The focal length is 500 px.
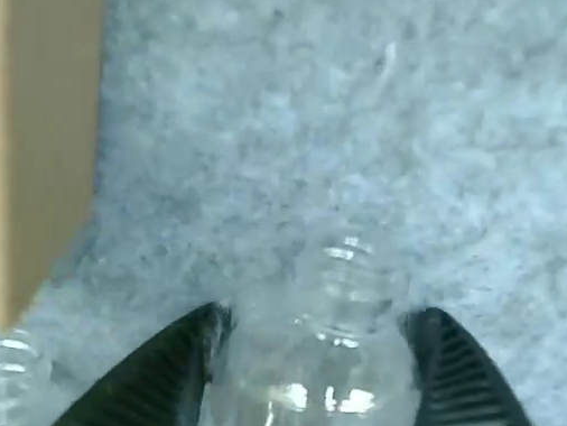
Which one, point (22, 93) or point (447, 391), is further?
point (447, 391)

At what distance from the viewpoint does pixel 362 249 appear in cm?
11.1

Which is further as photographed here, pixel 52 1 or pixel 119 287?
pixel 119 287

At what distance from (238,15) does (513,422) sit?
0.084 m

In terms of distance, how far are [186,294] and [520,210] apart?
0.075 metres

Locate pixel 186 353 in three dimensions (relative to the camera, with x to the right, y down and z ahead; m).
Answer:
(-0.020, 0.029, 0.103)

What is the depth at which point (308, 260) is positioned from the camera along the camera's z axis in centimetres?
11.2

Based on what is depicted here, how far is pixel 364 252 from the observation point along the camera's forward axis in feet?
0.364

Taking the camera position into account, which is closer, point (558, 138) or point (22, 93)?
point (22, 93)

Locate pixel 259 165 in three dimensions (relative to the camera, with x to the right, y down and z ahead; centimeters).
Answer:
(-0.5, -1.0, 10.3)

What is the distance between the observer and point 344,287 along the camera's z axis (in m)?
0.111

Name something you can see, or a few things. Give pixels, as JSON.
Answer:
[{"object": "clear bottle", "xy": [326, 403]}]

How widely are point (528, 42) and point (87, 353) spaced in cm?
11.7

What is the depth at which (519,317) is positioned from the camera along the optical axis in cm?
11.8

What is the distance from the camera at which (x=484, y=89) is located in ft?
0.315

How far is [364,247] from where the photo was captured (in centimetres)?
11.0

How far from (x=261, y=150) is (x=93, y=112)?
1.26 inches

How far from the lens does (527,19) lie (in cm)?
9.1
